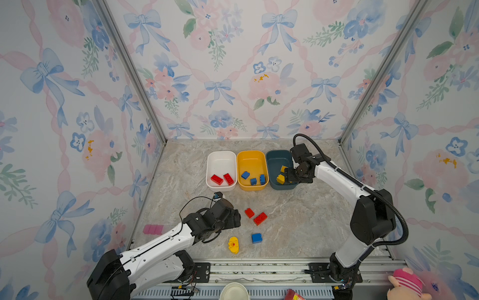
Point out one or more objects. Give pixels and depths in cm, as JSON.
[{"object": "small red lego brick", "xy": [250, 213], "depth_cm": 91.3}, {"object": "yellow plastic container", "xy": [252, 170], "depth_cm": 106.2}, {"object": "blue lego brick", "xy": [246, 174], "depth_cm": 104.9}, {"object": "blue lego brick", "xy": [257, 238], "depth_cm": 84.3}]
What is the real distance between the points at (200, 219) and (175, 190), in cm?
47.9
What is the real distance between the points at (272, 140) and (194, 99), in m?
0.55
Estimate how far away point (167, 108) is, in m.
1.08
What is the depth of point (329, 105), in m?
1.06
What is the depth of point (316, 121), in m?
1.16
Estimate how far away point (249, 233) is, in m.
0.86
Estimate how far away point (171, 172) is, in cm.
107.5
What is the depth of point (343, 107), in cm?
107.7
